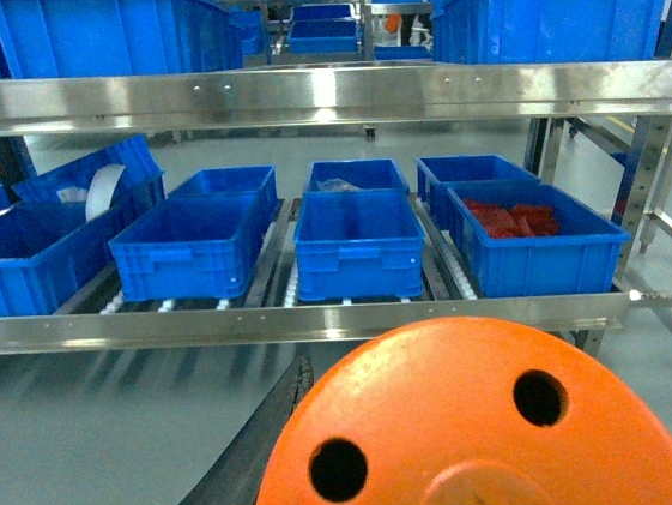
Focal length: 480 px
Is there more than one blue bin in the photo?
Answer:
Yes, there are several blue bins.
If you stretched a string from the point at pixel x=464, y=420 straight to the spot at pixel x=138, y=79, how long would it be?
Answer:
around 96.0 cm
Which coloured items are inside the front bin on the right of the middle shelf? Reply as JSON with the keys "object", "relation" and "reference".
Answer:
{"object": "red items", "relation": "in", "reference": "front blue bin on the right of the middle shelf"}
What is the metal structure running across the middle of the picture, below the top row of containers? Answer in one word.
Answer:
Rack
